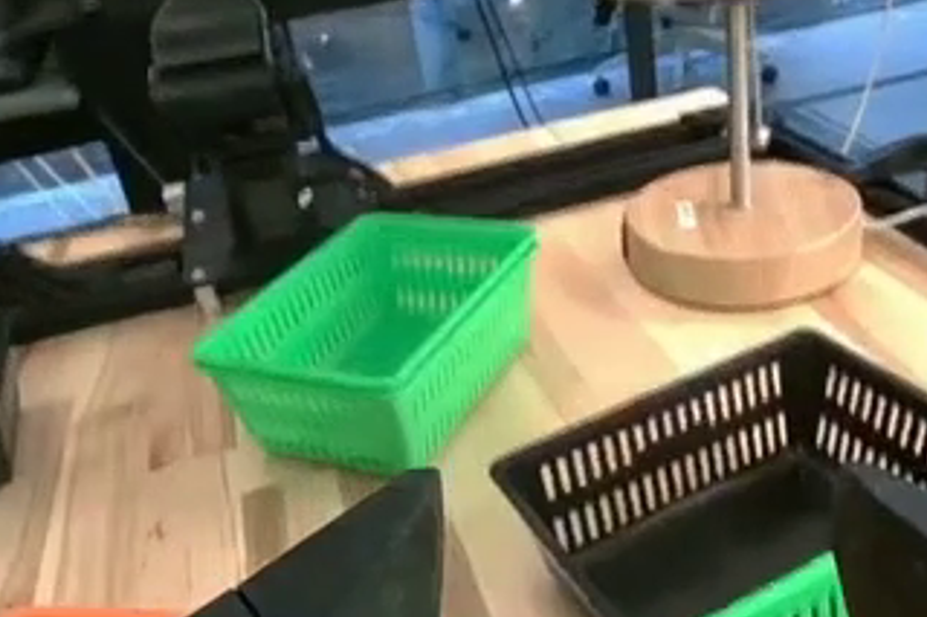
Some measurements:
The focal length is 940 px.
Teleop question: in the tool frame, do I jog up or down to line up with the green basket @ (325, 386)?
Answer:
down
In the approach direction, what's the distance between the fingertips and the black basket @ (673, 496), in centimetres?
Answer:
24.8
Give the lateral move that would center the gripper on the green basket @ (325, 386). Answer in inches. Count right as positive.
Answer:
-4.4
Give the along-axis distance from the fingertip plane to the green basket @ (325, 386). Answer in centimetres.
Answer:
27.1
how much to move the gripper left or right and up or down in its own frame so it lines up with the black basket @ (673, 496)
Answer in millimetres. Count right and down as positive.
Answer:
[+35, +142]
